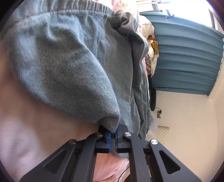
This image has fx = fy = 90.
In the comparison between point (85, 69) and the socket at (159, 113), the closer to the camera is point (85, 69).
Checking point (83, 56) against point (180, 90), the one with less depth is point (83, 56).
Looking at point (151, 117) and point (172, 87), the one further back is point (172, 87).
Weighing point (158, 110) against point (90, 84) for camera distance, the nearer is point (90, 84).
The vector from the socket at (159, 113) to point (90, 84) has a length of 1.81 m.
